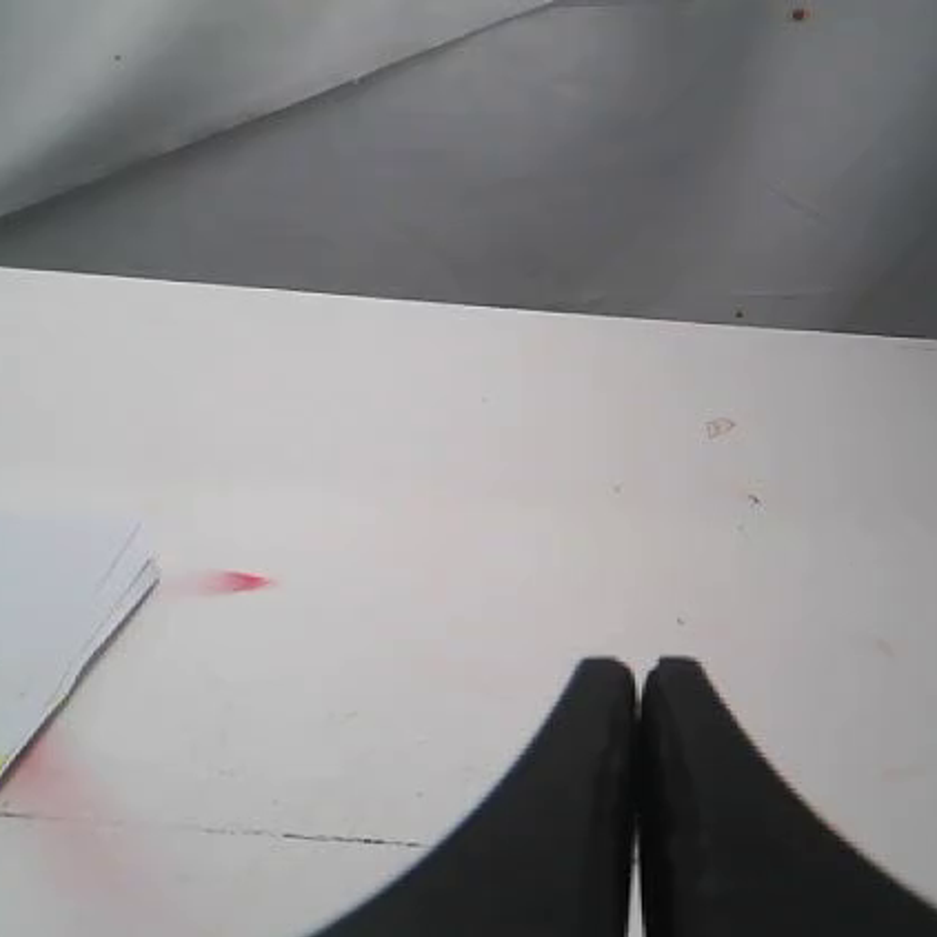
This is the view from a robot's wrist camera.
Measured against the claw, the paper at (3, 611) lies left.
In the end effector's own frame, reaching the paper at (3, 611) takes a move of 22.5 cm left, 11.0 cm down and 26.5 cm forward.
